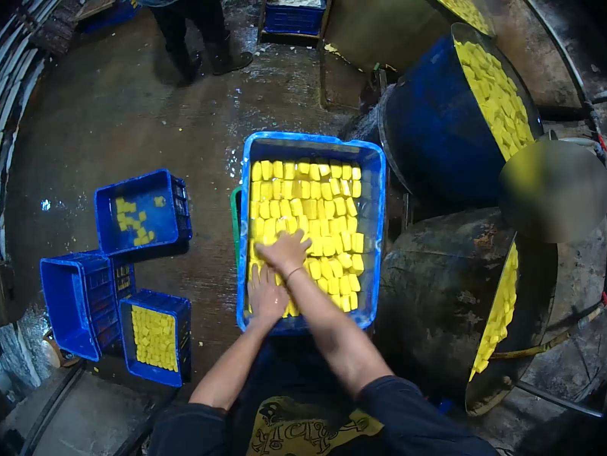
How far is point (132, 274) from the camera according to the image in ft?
3.631

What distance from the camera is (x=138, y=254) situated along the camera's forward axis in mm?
1140

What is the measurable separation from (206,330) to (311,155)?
1.180 meters

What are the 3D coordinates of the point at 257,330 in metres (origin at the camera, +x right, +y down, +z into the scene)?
(-0.091, 0.207, 0.434)

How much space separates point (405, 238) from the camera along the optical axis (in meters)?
0.730

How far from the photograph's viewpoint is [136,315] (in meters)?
1.022

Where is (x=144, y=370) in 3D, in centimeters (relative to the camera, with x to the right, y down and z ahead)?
(-91.9, 83.7, 93.8)

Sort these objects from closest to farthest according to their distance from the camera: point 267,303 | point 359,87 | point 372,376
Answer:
point 372,376 → point 267,303 → point 359,87

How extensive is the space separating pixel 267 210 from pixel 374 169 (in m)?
0.316

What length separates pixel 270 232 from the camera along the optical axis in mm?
623

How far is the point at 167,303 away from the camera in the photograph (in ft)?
3.563

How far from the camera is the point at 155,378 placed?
919mm

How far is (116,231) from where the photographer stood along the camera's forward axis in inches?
39.42

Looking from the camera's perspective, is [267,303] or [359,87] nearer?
[267,303]

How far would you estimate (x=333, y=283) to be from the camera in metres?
0.636

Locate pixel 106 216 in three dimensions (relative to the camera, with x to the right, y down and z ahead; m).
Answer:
(-1.088, -0.068, 0.960)

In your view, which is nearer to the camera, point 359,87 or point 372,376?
point 372,376

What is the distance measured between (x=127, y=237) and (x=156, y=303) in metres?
0.402

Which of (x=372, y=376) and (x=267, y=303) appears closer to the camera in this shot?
(x=372, y=376)

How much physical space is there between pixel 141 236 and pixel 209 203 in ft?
1.456

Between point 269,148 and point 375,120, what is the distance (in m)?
0.461

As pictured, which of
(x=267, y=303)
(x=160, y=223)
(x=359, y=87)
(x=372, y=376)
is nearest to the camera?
(x=372, y=376)

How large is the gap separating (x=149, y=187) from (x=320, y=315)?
46.05 inches
